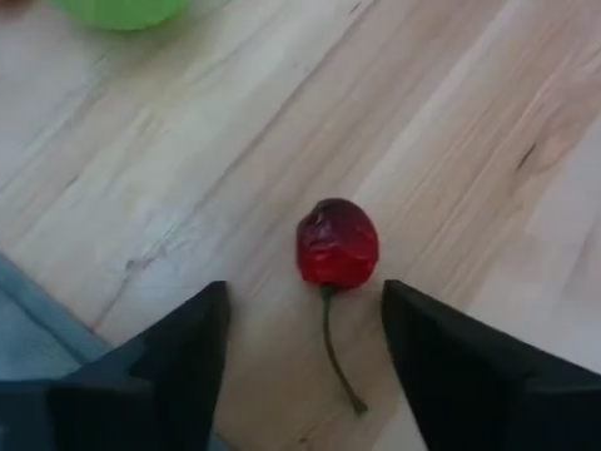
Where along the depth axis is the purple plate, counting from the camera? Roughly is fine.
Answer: I can't tell, because I don't see any purple plate.
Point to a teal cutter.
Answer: The camera can't see the teal cutter from here.
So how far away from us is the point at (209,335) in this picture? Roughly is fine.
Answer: Somewhere near 83 mm.
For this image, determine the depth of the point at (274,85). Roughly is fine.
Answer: 124 mm or so.
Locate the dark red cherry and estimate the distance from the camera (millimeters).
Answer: (337,244), 102 mm
